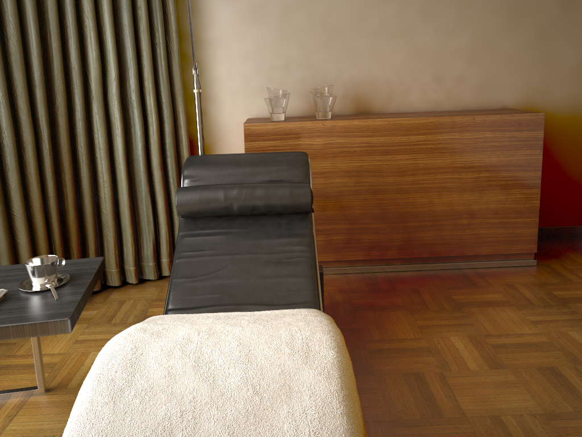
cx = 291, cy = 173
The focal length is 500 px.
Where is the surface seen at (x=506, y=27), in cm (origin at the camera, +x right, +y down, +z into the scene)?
(134, -90, 312)

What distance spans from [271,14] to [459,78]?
125cm

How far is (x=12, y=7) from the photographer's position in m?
2.25

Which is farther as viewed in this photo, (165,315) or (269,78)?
(269,78)

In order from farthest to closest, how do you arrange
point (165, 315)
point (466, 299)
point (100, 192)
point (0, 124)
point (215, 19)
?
point (215, 19)
point (100, 192)
point (466, 299)
point (0, 124)
point (165, 315)

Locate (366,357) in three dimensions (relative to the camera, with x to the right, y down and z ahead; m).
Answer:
(0.31, 0.76, 2.06)

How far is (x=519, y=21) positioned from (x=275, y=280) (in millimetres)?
2341

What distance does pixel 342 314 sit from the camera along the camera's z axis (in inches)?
96.2

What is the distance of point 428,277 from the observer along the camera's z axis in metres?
2.85

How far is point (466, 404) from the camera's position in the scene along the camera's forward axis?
5.73ft

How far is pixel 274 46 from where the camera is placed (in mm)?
3114

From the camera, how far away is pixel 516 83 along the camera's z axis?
10.5 feet

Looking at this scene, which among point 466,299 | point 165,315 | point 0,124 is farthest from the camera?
point 466,299

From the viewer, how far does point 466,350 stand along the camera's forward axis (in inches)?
82.1

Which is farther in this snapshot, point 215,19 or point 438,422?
point 215,19

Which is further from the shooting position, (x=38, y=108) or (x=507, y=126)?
(x=507, y=126)

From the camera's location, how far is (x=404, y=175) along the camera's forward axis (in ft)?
9.29

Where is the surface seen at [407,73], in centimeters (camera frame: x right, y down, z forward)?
(74, -63, 316)

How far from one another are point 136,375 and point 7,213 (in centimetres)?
161

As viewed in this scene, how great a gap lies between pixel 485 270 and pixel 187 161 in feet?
6.01

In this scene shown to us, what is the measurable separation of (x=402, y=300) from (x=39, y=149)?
6.41ft

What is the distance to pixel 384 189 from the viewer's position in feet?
9.33

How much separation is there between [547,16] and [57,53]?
284cm
